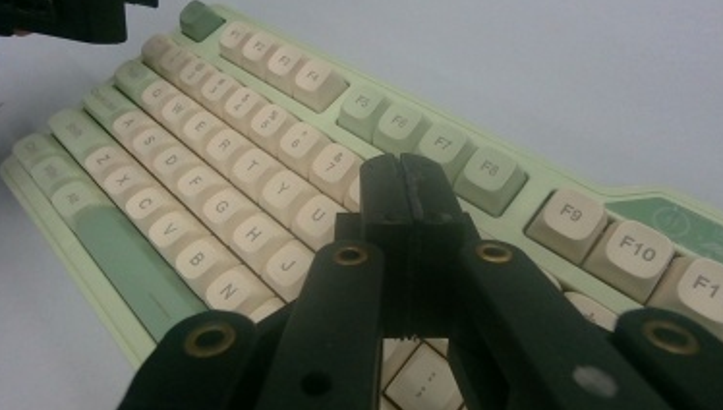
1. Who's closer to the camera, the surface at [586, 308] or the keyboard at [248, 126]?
The surface at [586, 308]
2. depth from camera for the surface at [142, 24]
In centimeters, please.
29.4 centimeters
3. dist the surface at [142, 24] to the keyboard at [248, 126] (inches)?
7.3 inches
